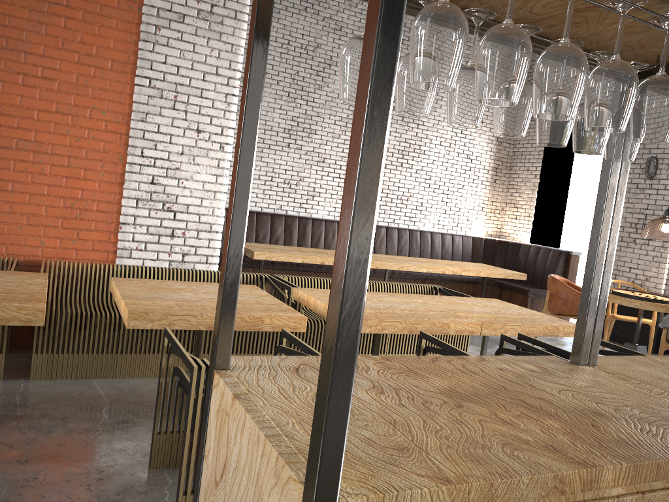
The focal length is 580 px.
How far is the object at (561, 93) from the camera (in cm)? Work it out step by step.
Edges: (568, 38), (544, 145)
Physical span ≈ 29.0 cm
Span in the image = √((568 − 544)² + (145 − 38)²) = 110 px
Depth = focal length × physical span ÷ span in the image = 580 × 29.0 ÷ 110 = 152.9 cm
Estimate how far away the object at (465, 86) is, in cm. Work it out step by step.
Edges: (477, 8), (462, 128)
Physical span ≈ 29.3 cm
Span in the image = √((477 − 462)² + (128 − 8)²) = 121 px
Depth = focal length × physical span ÷ span in the image = 580 × 29.3 ÷ 121 = 140.4 cm
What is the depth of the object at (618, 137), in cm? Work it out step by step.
Edges: (646, 63), (618, 159)
Physical span ≈ 28.3 cm
Span in the image = √((646 − 618)² + (159 − 63)²) = 100 px
Depth = focal length × physical span ÷ span in the image = 580 × 28.3 ÷ 100 = 164.1 cm
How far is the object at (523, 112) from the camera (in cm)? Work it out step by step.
Edges: (524, 24), (509, 138)
Physical span ≈ 29.1 cm
Span in the image = √((524 − 509)² + (138 − 24)²) = 115 px
Depth = focal length × physical span ÷ span in the image = 580 × 29.1 ÷ 115 = 146.8 cm
